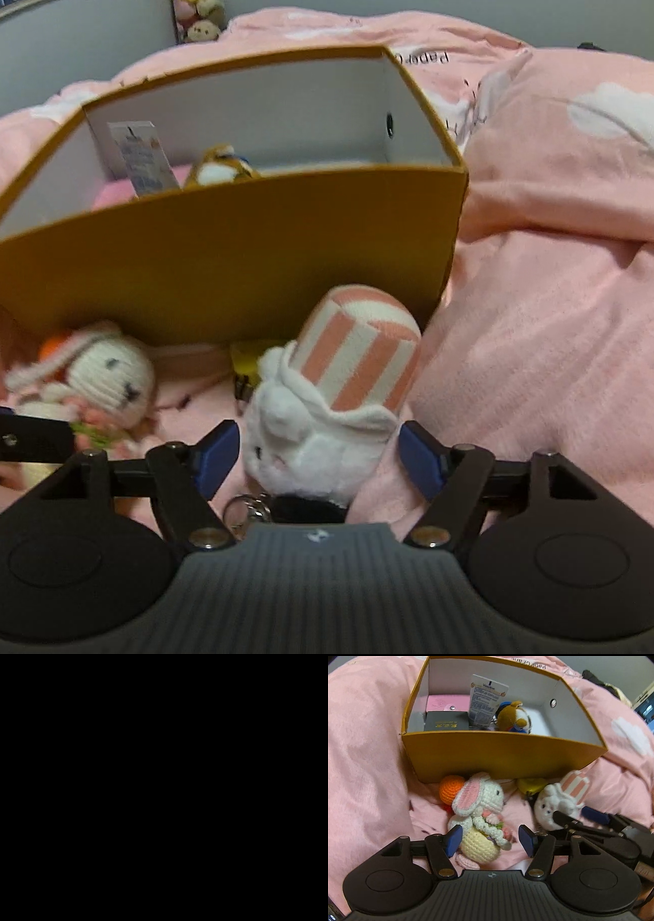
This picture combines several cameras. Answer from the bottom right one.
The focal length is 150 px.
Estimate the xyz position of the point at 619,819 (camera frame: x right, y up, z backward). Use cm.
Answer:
(19.5, -4.4, -16.5)

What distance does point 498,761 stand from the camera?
0.612 ft

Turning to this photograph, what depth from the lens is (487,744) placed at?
0.149 m

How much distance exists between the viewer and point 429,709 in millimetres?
232

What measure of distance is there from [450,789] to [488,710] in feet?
0.459

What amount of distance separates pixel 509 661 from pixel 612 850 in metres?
0.339

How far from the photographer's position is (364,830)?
0.264 feet

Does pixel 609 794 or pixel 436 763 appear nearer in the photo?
pixel 436 763

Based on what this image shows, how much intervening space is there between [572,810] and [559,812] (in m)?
0.031

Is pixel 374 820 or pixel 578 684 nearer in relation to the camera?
pixel 374 820

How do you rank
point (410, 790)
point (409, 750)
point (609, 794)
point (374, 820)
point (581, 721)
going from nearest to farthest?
point (374, 820) → point (409, 750) → point (410, 790) → point (609, 794) → point (581, 721)

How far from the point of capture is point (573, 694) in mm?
239

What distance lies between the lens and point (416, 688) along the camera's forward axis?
5.36 inches

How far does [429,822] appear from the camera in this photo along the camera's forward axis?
0.184m

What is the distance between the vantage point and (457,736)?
13.0cm

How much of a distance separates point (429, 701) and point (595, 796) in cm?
35.9

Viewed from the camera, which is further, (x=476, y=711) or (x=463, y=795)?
(x=476, y=711)

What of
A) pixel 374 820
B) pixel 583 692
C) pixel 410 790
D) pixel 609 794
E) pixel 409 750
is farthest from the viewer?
pixel 583 692

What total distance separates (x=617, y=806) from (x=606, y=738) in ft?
0.540

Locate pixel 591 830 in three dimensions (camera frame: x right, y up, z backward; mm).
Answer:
(111, -44, -139)

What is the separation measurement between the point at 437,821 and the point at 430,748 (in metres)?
0.101

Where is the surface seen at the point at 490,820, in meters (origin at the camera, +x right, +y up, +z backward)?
(-0.002, -0.033, -0.166)

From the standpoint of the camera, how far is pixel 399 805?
12.5cm
